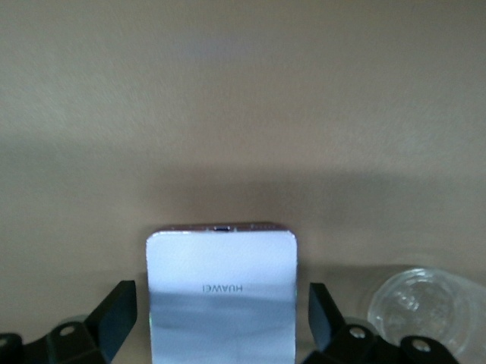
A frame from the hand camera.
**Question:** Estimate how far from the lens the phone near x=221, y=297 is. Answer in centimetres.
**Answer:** It's roughly 14.3 cm from the lens.

